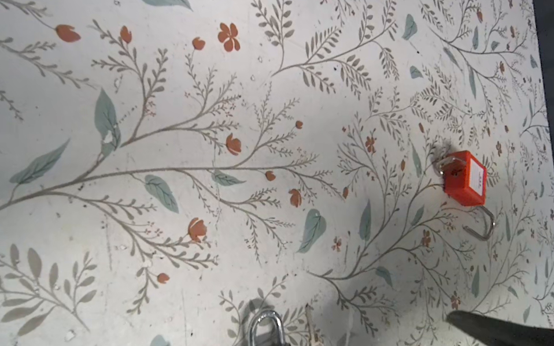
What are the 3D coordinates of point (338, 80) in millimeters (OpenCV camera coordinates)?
(44, -63, 307)

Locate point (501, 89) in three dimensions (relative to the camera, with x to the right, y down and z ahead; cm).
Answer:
(28.1, -9.4, 53.1)

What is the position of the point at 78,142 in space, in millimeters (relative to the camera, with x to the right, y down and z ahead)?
(-90, -12, 172)

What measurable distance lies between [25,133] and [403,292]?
11.52 inches

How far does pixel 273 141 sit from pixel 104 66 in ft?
0.35

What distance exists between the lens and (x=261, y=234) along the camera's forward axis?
235mm

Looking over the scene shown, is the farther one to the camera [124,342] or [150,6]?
[150,6]

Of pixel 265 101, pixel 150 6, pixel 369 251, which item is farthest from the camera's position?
pixel 369 251

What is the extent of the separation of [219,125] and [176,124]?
0.092ft

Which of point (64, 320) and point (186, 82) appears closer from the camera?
point (64, 320)

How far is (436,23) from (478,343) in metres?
0.31

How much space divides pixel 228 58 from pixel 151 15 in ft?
0.16

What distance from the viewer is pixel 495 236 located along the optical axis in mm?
466

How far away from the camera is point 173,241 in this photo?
19.5cm

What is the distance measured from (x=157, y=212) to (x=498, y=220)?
16.95 inches

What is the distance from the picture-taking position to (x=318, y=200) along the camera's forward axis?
0.899ft

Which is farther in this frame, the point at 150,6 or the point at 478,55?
the point at 478,55

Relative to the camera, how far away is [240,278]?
219 mm

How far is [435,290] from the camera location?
1.189 ft

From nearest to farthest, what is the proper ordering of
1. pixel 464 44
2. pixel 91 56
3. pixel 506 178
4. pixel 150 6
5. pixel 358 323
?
pixel 91 56, pixel 150 6, pixel 358 323, pixel 464 44, pixel 506 178

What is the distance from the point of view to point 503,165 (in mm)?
510

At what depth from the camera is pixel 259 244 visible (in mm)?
233

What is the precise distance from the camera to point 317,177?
0.907ft
